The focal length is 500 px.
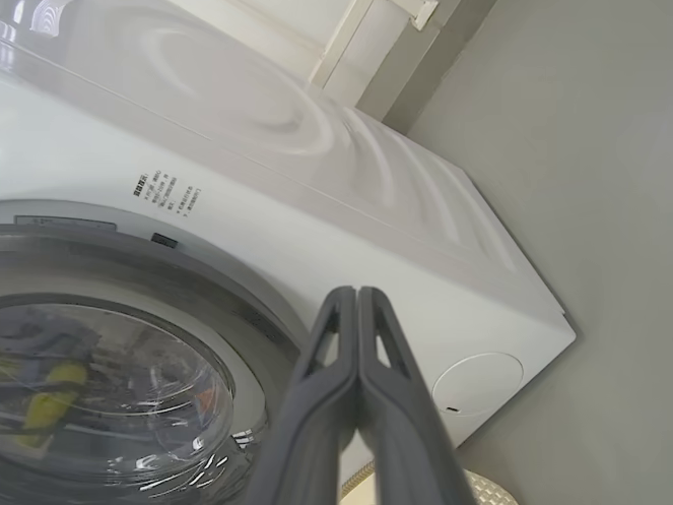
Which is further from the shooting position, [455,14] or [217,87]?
[455,14]

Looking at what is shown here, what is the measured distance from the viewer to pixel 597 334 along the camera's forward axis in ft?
1.727

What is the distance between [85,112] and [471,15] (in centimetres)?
86.4

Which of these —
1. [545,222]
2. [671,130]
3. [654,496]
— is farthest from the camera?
[545,222]

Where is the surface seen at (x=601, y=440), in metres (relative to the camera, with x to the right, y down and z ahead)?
(0.258, 0.183, 0.489)

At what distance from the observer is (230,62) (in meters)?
0.549

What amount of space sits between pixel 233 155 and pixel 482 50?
73.5 centimetres

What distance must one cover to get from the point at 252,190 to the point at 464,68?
764mm

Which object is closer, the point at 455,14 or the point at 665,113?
the point at 665,113

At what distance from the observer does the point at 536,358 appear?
526mm

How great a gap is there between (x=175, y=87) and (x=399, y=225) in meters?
0.238

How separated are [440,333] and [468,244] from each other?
0.108m

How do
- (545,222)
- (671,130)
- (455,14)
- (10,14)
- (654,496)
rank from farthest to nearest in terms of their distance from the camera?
(455,14) > (545,222) > (671,130) > (654,496) > (10,14)

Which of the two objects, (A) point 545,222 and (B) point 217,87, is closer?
(B) point 217,87

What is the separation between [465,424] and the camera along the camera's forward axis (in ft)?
1.889

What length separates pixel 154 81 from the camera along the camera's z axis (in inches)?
16.23

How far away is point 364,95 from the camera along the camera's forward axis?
1145 millimetres

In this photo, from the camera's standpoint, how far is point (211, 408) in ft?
1.669

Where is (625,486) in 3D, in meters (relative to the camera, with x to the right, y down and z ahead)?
(0.262, 0.212, 0.455)

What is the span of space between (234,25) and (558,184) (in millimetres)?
758

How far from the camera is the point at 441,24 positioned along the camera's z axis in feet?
3.202

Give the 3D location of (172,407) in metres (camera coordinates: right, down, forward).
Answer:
(-0.167, 0.157, 0.512)

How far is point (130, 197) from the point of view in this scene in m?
0.367
